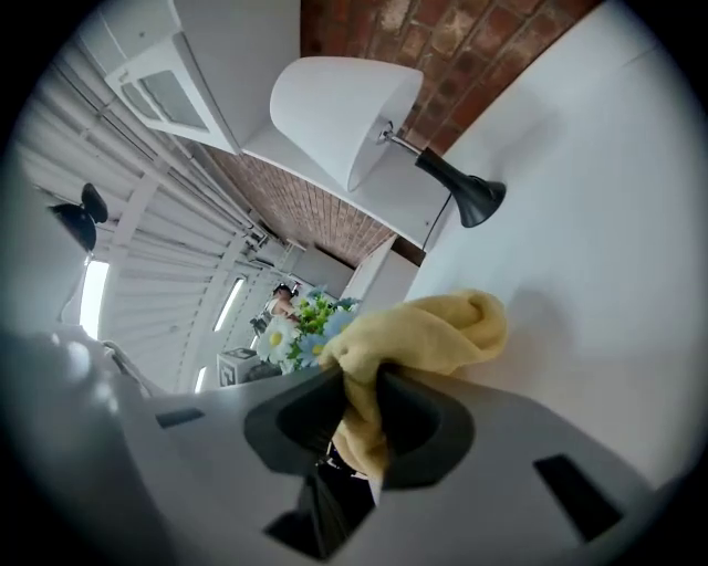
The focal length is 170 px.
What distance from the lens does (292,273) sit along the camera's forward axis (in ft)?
7.75

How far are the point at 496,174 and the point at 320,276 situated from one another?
2334 millimetres

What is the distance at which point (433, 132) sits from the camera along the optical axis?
339 mm

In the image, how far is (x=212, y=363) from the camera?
312.8 centimetres

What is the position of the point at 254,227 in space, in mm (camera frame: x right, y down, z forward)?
(-1760, -891, 2468)

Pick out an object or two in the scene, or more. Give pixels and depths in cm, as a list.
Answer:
- yellow cloth (426,333): 9.5 cm

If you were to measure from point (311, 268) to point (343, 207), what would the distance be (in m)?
1.56

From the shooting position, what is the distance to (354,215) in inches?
40.70

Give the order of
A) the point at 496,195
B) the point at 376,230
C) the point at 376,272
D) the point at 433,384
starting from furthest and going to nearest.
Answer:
the point at 376,230
the point at 376,272
the point at 496,195
the point at 433,384

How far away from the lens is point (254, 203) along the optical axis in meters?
1.98

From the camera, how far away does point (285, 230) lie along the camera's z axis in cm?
255.6

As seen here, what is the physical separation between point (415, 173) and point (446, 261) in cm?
23.8

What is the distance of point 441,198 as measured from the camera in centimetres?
35.7

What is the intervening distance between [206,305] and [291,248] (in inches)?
77.13

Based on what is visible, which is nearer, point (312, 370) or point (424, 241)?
point (312, 370)

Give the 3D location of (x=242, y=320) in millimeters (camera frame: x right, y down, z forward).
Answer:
(-2987, 1018, 3698)

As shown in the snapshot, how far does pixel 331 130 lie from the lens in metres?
0.16

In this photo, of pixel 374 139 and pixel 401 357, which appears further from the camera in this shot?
pixel 374 139
